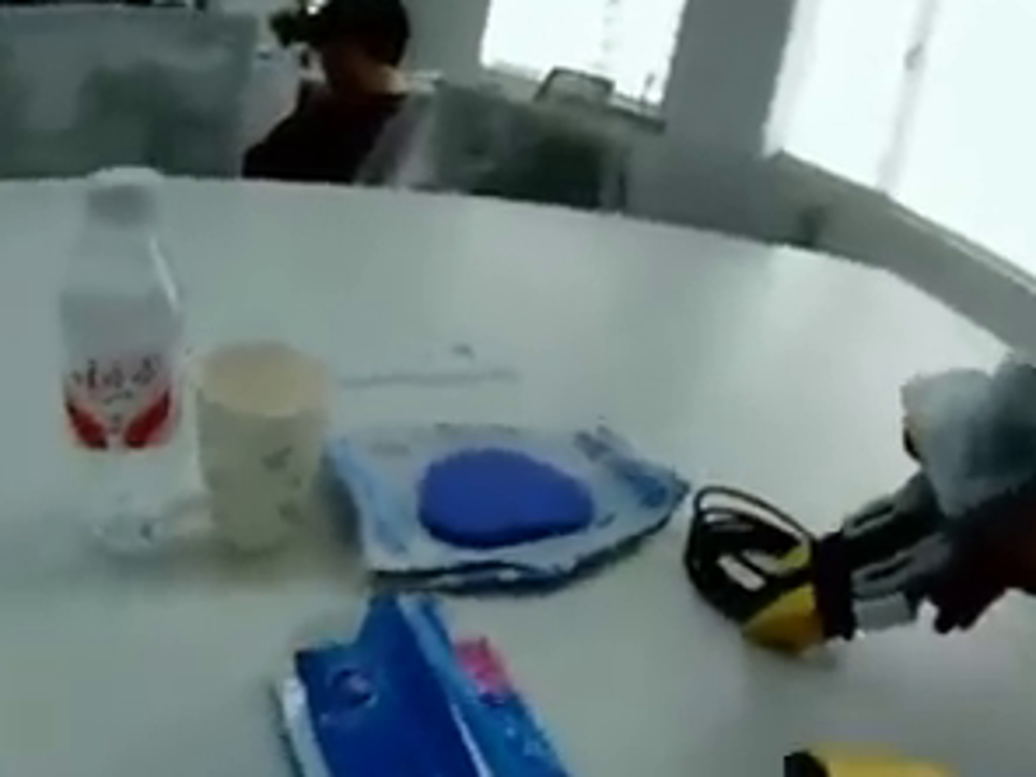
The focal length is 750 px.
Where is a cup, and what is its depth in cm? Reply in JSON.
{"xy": [264, 397], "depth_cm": 34.3}
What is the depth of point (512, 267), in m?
0.851
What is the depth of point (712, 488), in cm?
47.9
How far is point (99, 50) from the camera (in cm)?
101.8
